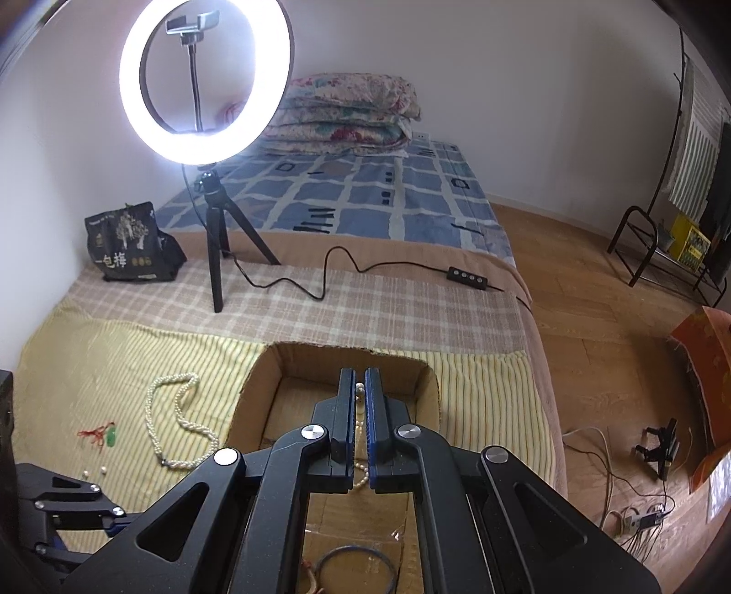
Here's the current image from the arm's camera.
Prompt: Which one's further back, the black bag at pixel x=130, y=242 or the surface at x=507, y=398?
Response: The more distant is the black bag at pixel x=130, y=242.

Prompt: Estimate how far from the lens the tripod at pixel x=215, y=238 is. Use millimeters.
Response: Its depth is about 358 millimeters.

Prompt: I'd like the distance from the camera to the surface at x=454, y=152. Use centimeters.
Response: The surface at x=454, y=152 sits about 109.6 centimeters away.

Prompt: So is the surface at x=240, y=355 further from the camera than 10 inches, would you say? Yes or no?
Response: Yes.

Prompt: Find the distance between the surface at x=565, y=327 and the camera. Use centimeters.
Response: 80.6 centimeters, roughly.

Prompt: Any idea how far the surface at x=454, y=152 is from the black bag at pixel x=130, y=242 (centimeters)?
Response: 125.0 centimeters

